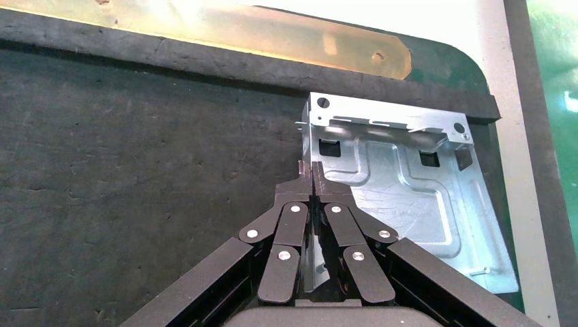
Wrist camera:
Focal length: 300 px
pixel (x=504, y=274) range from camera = 16 cm
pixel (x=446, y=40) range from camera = 26 cm
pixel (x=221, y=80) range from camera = 19 cm
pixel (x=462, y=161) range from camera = 19 cm
